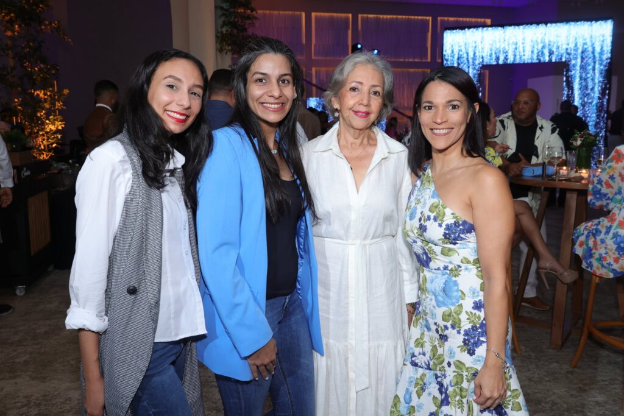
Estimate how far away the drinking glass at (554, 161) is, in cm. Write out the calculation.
Endpoints: (557, 146), (556, 179)
Physical span ≈ 25.1 cm
Span in the image = √((557 − 556)² + (179 − 146)²) = 33 px
Focal length ≈ 530 px
Distance = focal length × physical span ÷ span in the image = 530 × 25.1 ÷ 33 = 403.1 cm
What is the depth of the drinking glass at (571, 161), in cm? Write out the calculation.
Endpoints: (571, 150), (571, 175)
Physical span ≈ 18.8 cm
Span in the image = 175 − 150 = 25 px
Distance = focal length × physical span ÷ span in the image = 530 × 18.8 ÷ 25 = 398.6 cm
